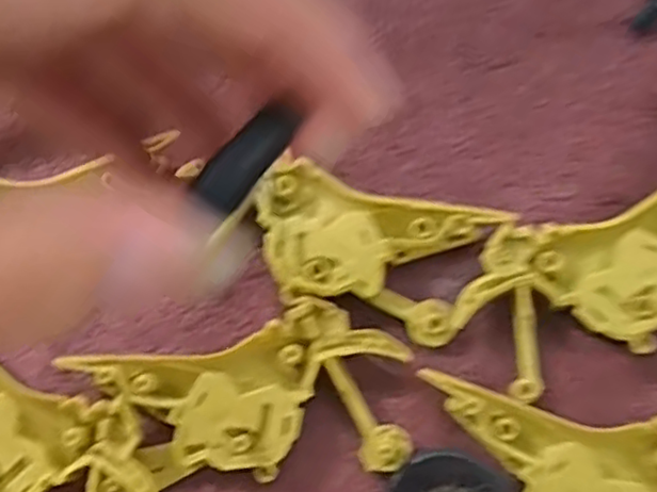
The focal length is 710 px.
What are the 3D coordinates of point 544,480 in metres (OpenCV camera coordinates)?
(0.064, 0.070, 0.208)

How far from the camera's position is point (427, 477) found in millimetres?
211

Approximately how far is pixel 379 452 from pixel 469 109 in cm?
12.0

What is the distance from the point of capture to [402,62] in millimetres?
251

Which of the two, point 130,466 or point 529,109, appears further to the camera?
point 529,109

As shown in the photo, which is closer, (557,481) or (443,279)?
(557,481)

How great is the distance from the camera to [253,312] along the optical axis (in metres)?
0.238

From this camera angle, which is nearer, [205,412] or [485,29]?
[205,412]

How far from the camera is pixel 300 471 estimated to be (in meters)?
0.223

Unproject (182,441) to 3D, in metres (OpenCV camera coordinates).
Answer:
(-0.045, 0.061, 0.221)

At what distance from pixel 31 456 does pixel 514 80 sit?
0.202 meters

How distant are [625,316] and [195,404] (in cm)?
13.6

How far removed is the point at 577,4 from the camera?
25.2 centimetres

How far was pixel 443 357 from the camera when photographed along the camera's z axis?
0.227 metres

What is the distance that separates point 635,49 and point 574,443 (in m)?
0.137

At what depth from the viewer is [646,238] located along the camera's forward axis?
0.719 ft

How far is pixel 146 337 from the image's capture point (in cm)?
23.9

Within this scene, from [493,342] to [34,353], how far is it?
0.503 feet

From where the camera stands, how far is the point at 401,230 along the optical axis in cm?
22.9

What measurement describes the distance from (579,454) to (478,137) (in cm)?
10.8

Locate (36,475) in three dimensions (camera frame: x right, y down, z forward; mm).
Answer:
(-90, 71, 220)
